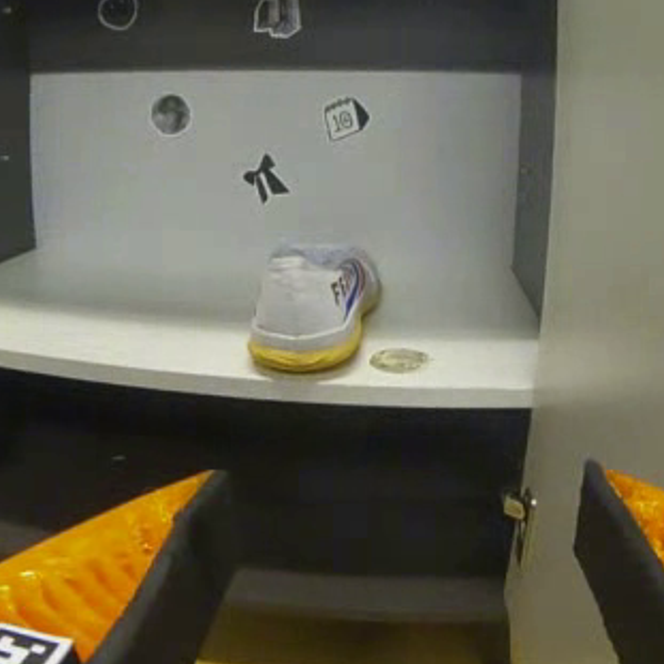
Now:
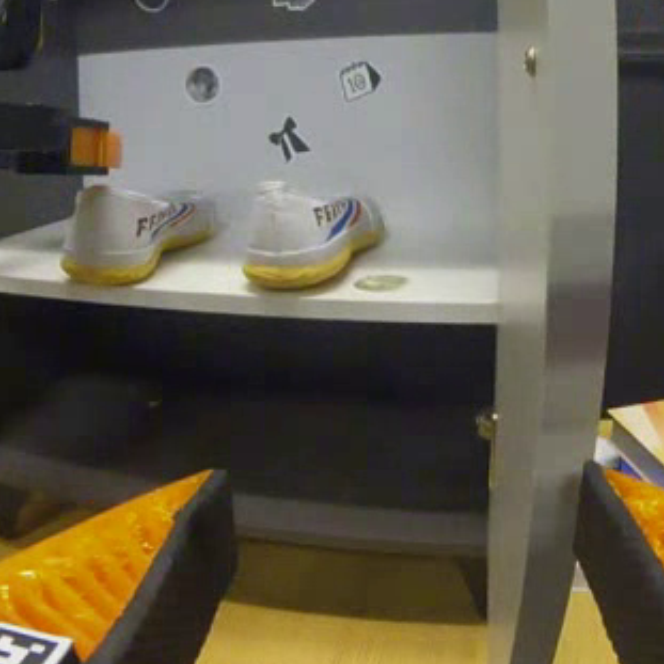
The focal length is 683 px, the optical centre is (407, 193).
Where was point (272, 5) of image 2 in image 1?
[252, 30]
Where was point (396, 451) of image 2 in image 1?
[401, 523]
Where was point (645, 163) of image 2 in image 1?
hidden
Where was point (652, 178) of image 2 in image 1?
hidden
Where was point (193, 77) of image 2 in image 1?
[160, 106]
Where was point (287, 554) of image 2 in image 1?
[281, 621]
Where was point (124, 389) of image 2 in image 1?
[92, 449]
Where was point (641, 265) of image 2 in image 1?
hidden
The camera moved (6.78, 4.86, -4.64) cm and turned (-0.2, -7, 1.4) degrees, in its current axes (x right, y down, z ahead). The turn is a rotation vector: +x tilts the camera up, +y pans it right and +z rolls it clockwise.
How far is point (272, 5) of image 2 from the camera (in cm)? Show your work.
In image 1: (252, 30)
Lens distortion: too large to triangulate
Estimated depth ~ 67.4 cm
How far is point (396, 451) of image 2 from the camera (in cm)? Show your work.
In image 1: (401, 523)
Lens distortion: too large to triangulate
Estimated depth ~ 50.6 cm
